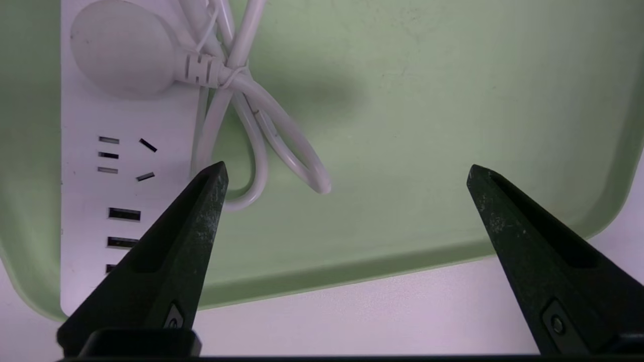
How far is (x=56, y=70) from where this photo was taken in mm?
142

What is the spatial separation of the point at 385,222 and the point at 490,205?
0.10 m

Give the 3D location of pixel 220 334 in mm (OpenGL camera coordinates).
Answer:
(-65, -97, -207)

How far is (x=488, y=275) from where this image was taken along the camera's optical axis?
24.3 centimetres

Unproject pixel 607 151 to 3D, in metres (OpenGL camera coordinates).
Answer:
(0.205, 0.023, -0.230)

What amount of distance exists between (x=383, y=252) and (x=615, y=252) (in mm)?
213

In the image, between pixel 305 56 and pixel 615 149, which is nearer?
pixel 305 56

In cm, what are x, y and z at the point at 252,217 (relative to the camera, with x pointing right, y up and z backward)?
(-3.9, -1.9, -18.5)

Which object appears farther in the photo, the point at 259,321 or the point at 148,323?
the point at 259,321

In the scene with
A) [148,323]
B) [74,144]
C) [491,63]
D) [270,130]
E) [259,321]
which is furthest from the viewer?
[259,321]

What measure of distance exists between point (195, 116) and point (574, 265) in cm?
13.4

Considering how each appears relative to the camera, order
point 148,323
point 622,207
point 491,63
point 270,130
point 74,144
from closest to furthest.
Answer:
point 148,323 → point 74,144 → point 270,130 → point 491,63 → point 622,207

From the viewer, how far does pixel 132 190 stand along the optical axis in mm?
136

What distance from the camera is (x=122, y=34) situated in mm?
106

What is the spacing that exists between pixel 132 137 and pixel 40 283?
0.346 ft

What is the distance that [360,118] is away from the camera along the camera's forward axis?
0.593 feet

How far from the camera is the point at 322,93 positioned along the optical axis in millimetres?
172

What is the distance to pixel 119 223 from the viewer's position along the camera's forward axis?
0.458 ft

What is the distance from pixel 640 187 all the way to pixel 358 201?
0.23 m

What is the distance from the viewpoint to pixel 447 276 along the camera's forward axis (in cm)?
23.4

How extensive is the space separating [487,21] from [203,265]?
7.53 inches

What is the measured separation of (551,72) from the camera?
19.9cm

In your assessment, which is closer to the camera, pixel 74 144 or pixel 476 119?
pixel 74 144
